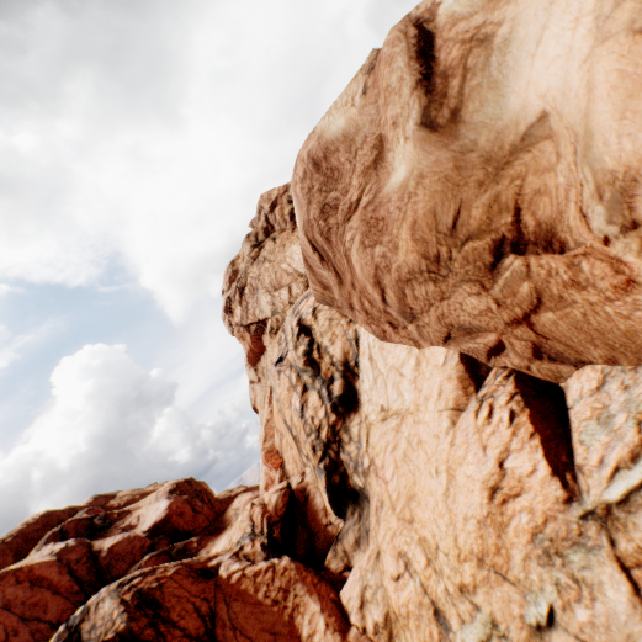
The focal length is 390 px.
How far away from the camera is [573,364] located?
24.7 ft

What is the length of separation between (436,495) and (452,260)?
513 cm

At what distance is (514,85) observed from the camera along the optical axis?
6.89 meters

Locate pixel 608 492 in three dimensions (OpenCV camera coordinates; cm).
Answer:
(422, 252, 584)

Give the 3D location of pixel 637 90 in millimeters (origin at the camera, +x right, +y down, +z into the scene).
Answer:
(3891, -2835, 4875)

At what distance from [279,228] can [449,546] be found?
3463 cm

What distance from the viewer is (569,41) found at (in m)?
5.47

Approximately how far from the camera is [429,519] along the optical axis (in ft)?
29.1

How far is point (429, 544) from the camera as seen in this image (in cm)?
871

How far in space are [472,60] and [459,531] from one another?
9.16m

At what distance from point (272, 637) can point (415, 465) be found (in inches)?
222

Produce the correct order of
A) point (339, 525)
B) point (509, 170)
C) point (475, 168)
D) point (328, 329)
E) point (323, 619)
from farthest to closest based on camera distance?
point (328, 329) > point (339, 525) > point (323, 619) > point (475, 168) > point (509, 170)

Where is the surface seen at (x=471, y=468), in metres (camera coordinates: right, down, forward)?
(3.00, 2.95, 7.90)

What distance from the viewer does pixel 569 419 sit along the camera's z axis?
286 inches

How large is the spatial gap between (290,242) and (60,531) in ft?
154

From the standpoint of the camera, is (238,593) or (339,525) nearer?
(238,593)

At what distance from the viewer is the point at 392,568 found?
949 cm

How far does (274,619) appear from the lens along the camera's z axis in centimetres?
1033

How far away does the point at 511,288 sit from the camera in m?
7.46

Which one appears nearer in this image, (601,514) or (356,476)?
(601,514)

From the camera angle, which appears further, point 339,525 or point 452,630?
point 339,525

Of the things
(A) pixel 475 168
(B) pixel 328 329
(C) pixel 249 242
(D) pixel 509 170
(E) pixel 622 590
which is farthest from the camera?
(C) pixel 249 242

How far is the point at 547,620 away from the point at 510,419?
314 cm
